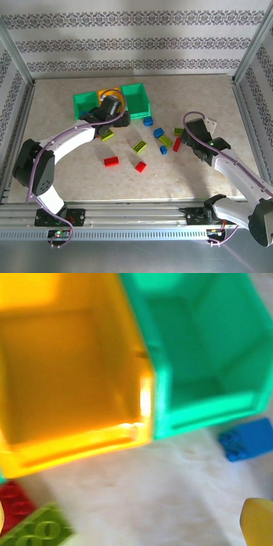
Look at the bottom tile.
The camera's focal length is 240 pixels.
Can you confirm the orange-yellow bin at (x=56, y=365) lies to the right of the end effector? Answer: nope
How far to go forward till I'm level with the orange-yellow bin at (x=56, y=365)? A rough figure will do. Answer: 17 cm
